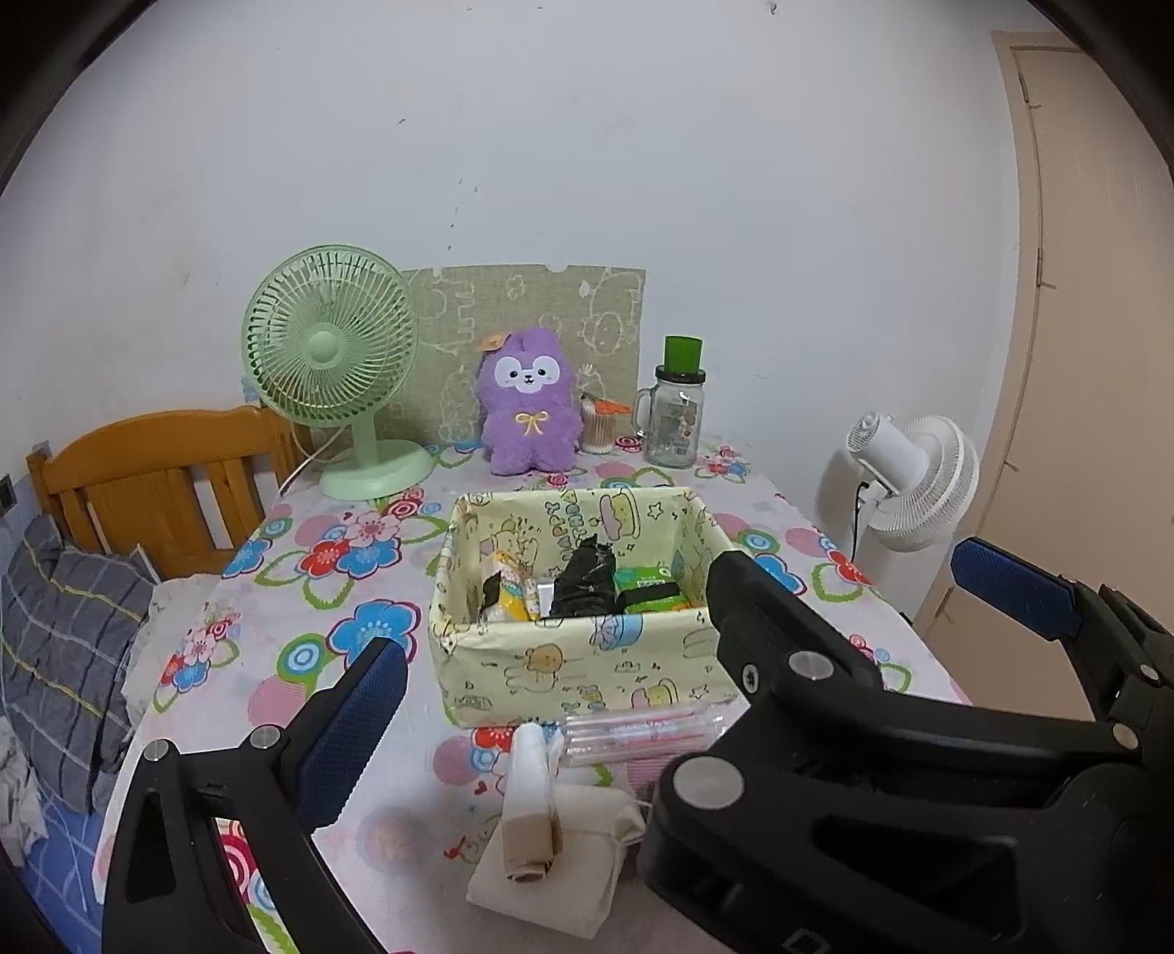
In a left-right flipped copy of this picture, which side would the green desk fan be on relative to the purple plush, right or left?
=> right
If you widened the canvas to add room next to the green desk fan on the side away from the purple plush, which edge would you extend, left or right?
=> left
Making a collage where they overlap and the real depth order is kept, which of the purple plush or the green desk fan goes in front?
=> the green desk fan
